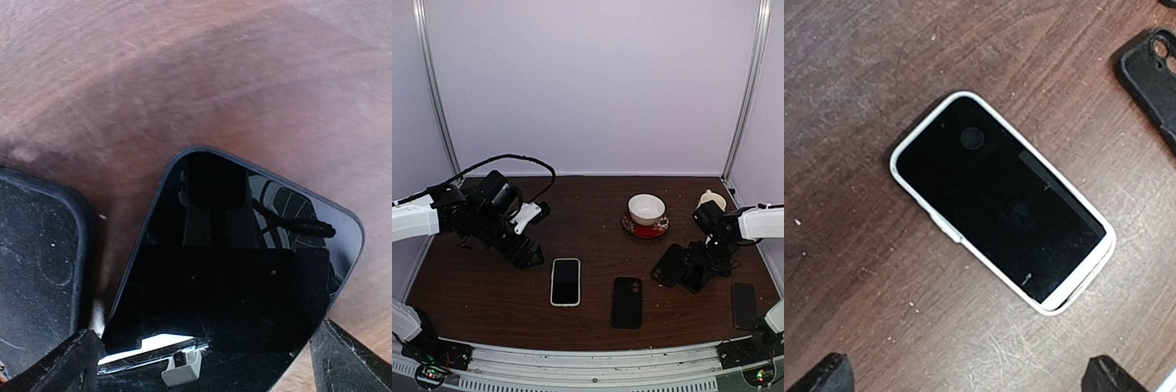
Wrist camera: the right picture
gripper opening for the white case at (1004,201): 8cm
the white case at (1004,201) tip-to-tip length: 16cm
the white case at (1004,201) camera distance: 23cm
